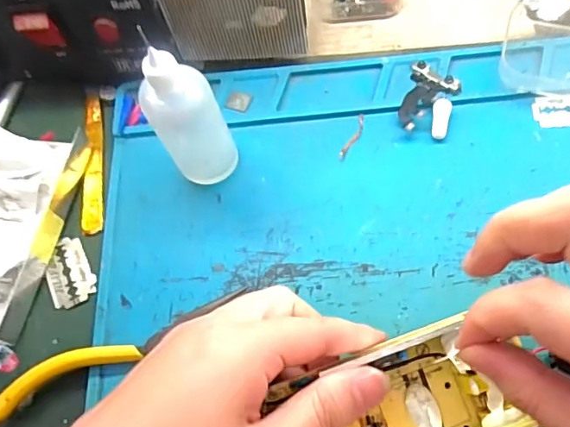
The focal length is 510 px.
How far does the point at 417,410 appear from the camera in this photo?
0.219 m

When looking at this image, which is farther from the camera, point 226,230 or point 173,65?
point 226,230

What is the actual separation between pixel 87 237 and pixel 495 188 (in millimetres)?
234

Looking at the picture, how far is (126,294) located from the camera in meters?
0.286

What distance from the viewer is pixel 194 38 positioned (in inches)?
13.23

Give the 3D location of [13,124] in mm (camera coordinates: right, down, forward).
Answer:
(-163, -52, 351)

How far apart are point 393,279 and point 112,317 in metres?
0.149

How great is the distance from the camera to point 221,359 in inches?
6.90

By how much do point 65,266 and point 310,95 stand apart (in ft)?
0.570

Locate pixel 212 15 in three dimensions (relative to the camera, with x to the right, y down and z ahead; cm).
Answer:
(-4.0, -11.6, 32.8)

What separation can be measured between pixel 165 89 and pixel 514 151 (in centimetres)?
19.3

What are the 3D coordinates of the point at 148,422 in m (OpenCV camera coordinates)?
(-0.043, 0.068, 0.167)

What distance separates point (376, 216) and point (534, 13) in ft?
0.620

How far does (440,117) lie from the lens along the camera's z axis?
303mm

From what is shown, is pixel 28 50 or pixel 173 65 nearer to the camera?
pixel 173 65

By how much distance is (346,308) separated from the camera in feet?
0.858

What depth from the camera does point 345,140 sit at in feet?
1.020

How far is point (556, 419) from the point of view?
16.0 centimetres

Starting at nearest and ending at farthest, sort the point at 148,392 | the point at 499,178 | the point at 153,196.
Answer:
the point at 148,392 → the point at 499,178 → the point at 153,196

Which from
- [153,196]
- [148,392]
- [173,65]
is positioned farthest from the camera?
[153,196]

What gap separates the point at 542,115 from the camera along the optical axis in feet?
0.978

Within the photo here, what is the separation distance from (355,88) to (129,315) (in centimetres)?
18.9

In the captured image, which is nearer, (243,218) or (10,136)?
(243,218)
